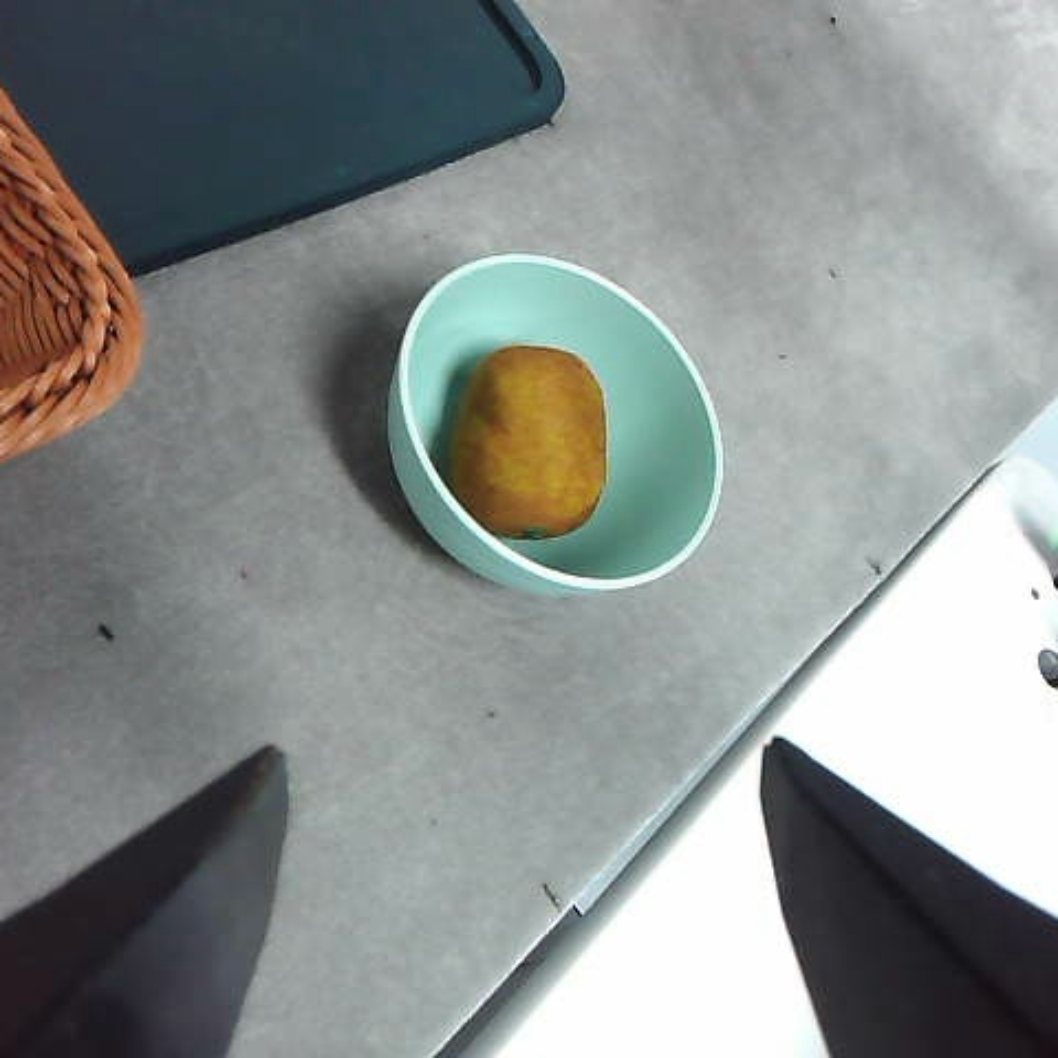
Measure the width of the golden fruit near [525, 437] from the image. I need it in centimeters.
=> Around 5.4 centimeters.
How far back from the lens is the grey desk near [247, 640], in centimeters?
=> Around 30.5 centimeters.
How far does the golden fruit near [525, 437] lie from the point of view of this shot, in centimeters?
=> Around 32.9 centimeters.
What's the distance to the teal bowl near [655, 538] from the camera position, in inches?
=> Around 13.7 inches.
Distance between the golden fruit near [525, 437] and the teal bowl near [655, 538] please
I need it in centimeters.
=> Around 5.9 centimeters.
